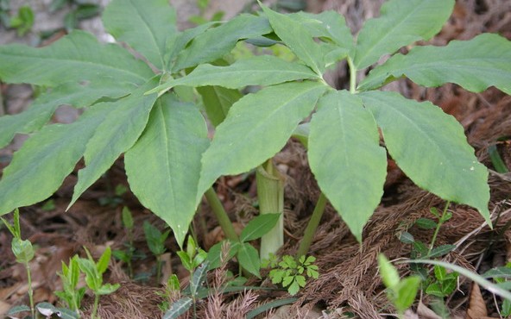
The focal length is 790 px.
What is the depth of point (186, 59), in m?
0.623
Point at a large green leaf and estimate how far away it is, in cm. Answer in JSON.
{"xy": [242, 74], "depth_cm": 56.5}
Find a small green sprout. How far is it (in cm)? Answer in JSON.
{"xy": [293, 272], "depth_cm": 63.7}
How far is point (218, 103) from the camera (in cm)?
67.8
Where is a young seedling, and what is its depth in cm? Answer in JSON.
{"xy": [244, 246], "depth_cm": 64.1}
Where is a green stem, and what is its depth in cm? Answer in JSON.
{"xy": [271, 206], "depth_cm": 66.8}
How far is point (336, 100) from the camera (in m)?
0.550
